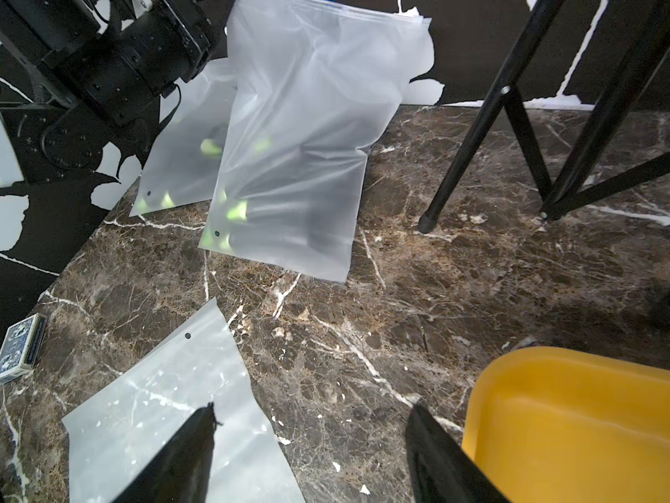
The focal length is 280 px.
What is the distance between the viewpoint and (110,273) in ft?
1.471

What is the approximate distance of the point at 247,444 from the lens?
275 millimetres

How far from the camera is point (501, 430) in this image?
0.240m

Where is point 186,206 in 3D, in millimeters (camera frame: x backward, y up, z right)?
(-482, 76, -270)

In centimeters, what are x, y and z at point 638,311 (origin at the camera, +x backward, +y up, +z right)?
(-26.4, -4.7, 25.1)

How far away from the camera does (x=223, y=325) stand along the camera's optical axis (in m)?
0.347

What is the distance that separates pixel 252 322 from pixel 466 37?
16.92 inches

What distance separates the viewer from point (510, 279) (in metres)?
0.299

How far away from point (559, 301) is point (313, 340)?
0.773ft

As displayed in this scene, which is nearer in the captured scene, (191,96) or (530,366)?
(530,366)

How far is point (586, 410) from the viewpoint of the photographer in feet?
0.762

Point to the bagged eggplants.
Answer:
(289, 221)

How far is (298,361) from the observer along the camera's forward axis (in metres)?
0.305

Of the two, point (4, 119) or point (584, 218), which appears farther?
point (584, 218)

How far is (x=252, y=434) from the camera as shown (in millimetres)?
278

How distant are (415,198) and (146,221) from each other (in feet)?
1.539

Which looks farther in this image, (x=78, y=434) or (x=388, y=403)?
(x=78, y=434)

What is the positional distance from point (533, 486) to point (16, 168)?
0.445 m
